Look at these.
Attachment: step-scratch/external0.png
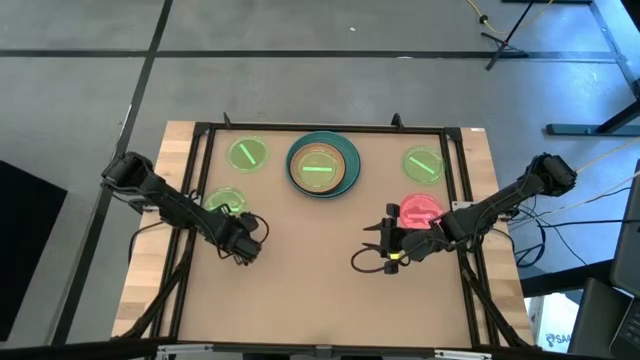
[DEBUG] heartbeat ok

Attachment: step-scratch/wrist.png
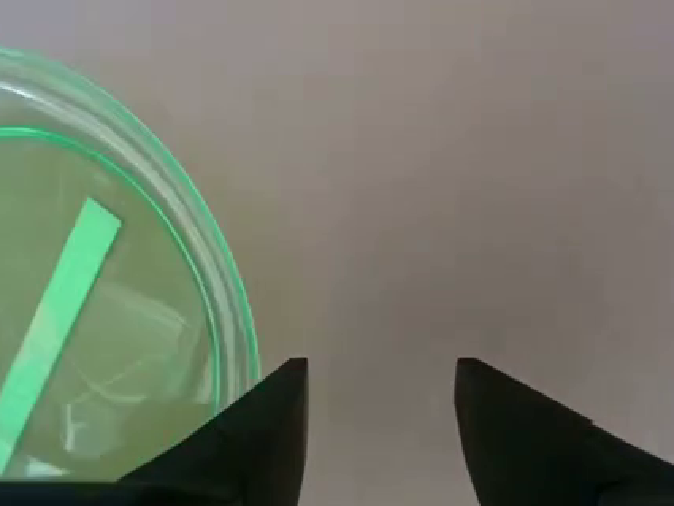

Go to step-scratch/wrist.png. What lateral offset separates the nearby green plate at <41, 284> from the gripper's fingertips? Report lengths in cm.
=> left 9.0 centimetres
